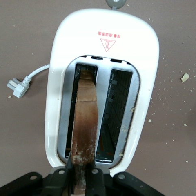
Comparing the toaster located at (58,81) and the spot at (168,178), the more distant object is the spot at (168,178).
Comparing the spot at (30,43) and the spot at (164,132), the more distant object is the spot at (164,132).
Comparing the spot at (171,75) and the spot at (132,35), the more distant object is the spot at (171,75).
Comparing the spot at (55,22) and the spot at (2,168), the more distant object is the spot at (2,168).
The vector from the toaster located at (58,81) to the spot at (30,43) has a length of 7.4 inches.
